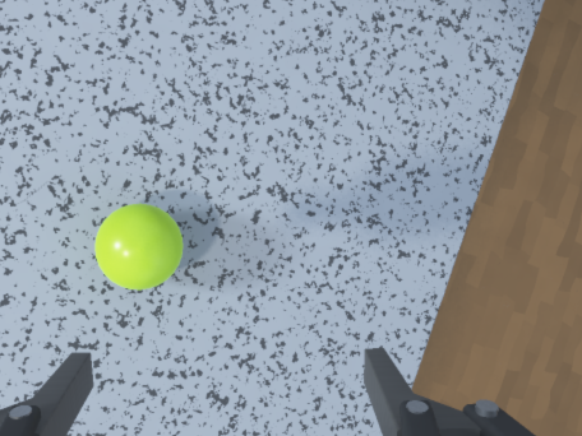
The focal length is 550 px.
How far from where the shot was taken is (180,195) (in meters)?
0.296

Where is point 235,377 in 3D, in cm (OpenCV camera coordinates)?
(-3.1, 9.0, 30.9)

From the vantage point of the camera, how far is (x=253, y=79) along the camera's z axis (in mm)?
308

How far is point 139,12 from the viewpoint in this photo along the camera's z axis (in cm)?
28.6

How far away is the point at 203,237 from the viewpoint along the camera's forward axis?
30.1 cm

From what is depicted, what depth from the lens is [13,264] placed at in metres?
0.269

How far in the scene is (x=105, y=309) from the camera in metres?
0.285

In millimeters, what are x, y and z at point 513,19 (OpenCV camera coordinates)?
(143, -128, 363)

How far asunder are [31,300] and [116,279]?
2.13 inches

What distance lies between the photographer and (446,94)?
34.8 centimetres

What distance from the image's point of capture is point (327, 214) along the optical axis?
0.324 metres

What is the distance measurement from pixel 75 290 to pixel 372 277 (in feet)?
0.557

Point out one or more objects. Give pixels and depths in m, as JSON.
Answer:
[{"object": "ball", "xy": [138, 246], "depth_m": 0.248}]
